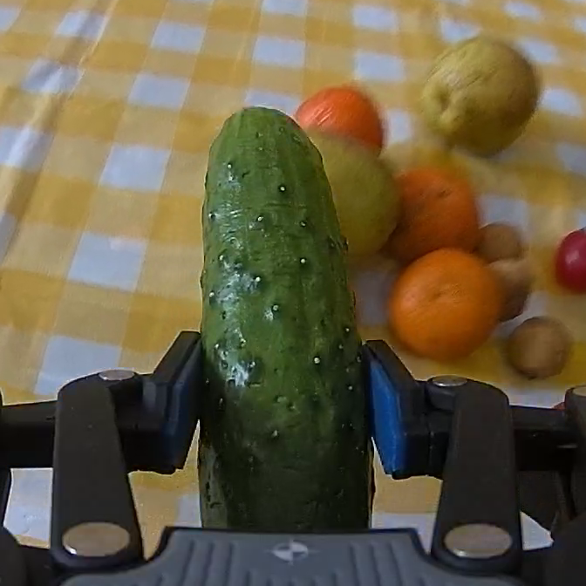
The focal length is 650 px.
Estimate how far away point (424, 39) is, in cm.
42.1
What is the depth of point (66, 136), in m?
0.318
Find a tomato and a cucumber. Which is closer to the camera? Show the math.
Tomato: at (579, 265), depth ≈ 28.7 cm
Cucumber: at (283, 411), depth ≈ 11.5 cm
Depths: 11.5 < 28.7
Answer: cucumber
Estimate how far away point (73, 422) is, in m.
0.086
